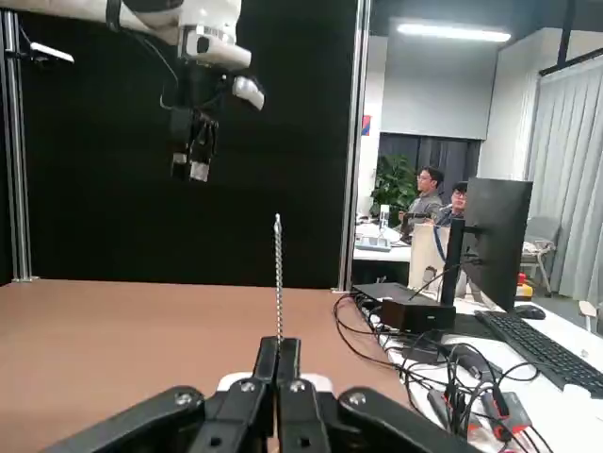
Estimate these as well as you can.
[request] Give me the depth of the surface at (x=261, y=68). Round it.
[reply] 4 feet.
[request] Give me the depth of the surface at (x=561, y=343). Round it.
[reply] 3 feet.
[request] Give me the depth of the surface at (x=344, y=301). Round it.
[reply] 4 feet.
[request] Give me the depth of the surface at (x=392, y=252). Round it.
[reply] 7 feet.
